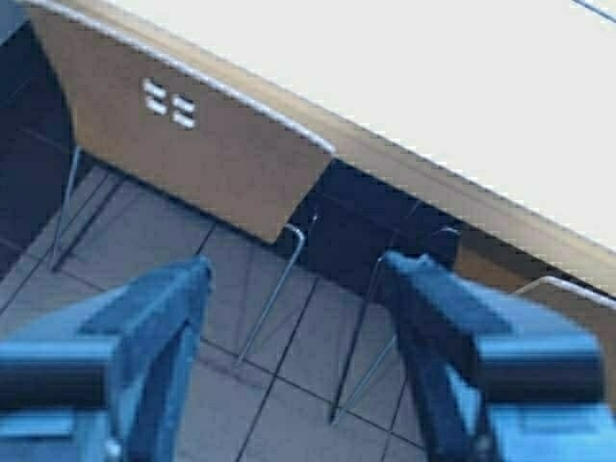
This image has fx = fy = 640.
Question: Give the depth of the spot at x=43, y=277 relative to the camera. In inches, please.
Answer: 50.3 inches.

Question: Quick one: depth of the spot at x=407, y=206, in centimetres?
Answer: 155.2 centimetres.

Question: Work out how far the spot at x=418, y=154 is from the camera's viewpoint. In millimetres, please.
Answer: 807 millimetres.

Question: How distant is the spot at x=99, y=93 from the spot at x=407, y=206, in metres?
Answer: 0.911 metres.

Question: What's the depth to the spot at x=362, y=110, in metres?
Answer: 0.815 metres.

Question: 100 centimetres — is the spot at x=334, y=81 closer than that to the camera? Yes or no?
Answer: Yes.

